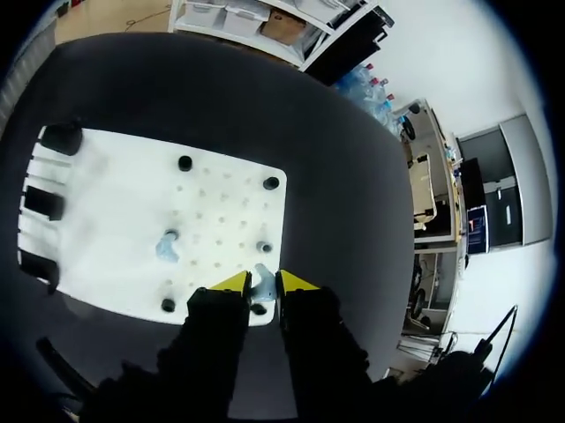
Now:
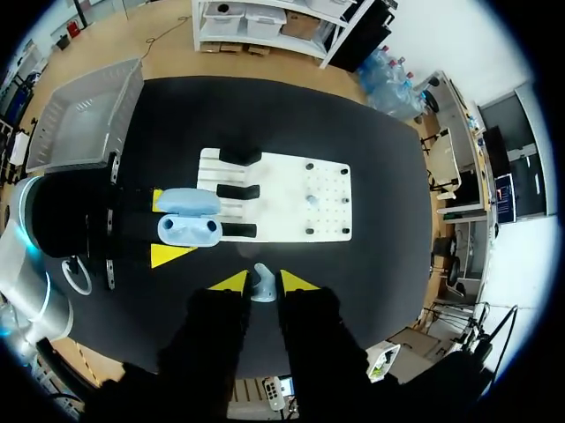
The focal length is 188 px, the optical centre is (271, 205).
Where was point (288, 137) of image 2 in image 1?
[167, 106]
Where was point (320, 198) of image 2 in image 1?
[200, 238]
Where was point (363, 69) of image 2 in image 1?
[340, 85]
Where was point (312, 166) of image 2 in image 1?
[189, 163]
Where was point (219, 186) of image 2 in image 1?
[28, 188]
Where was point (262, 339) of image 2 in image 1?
out of view
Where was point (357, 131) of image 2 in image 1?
[314, 118]
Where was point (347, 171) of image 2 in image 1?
[278, 183]
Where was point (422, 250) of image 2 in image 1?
[395, 310]
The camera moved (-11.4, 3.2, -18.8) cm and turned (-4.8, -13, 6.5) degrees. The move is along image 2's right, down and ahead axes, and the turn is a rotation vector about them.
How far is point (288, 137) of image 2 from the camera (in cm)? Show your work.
Same point in image 1: (167, 106)
Lens distortion: too large to triangulate
Depth by eye ~ 34.8 cm
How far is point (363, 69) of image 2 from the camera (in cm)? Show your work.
Same point in image 1: (340, 85)
Lens distortion: too large to triangulate
Depth by eye ~ 129.9 cm
